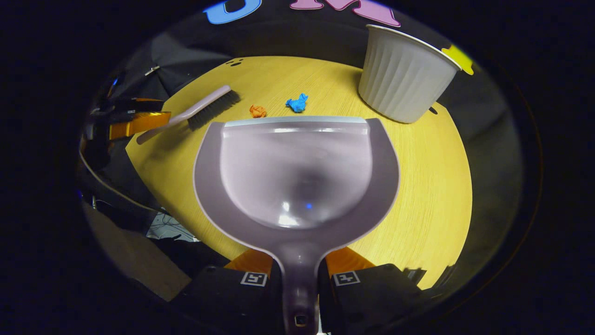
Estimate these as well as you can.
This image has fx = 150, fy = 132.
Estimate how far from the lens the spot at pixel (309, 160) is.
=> ~16.9cm
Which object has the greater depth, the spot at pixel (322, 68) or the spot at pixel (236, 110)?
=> the spot at pixel (322, 68)
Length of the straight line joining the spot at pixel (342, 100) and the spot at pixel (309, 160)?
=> ~25.9cm
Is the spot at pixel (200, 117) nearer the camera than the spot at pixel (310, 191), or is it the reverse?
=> the spot at pixel (310, 191)
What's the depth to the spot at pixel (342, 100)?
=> ~32.1cm
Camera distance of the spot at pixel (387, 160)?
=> ~14.6cm
